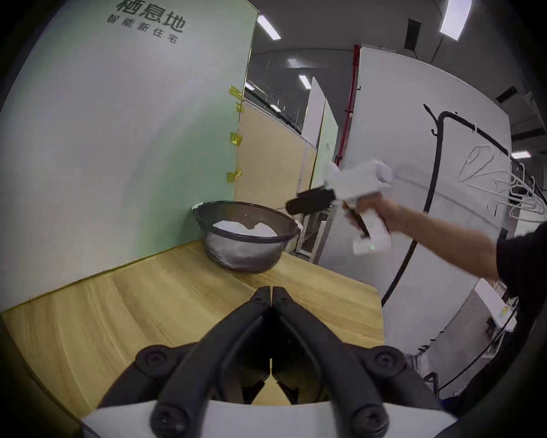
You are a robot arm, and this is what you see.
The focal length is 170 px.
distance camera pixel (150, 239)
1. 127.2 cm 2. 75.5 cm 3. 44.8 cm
3

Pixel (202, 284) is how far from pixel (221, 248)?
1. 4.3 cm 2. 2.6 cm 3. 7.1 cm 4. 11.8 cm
4

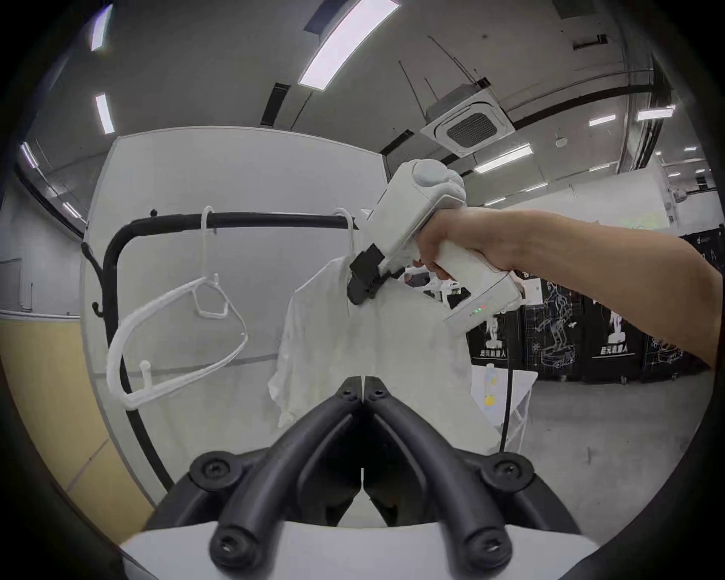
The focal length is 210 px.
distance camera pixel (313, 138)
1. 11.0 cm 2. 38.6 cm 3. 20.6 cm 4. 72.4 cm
4

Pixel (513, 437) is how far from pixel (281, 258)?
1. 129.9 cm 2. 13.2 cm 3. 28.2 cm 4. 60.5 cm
1

